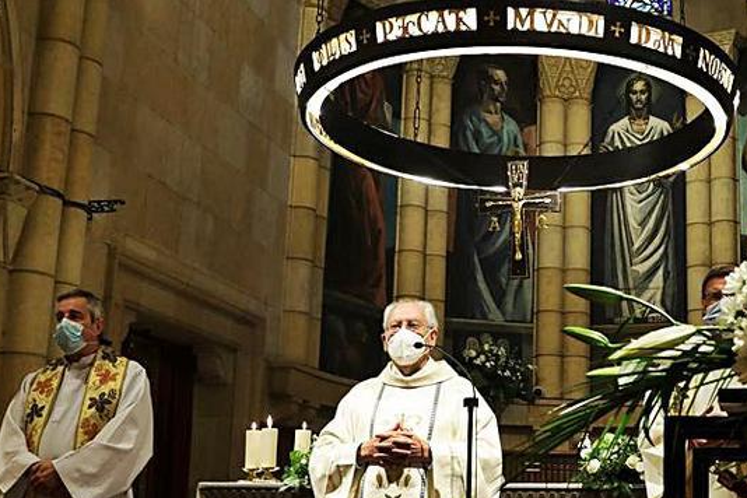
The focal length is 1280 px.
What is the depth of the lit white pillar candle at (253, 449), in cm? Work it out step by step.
Opposite edges: (253, 421), (250, 470)
True size ≈ 23.8 cm
Size in pixels = √((253 - 250)² + (470 - 421)²) = 49 px
Depth = focal length × true size / size in pixels = 1280 × 23.8 / 49 = 621.7 cm
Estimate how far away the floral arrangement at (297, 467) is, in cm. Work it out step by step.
Opposite edges: (295, 449), (295, 490)
True size ≈ 19.0 cm
Size in pixels = 490 - 449 = 41 px
Depth = focal length × true size / size in pixels = 1280 × 19.0 / 41 = 593.2 cm
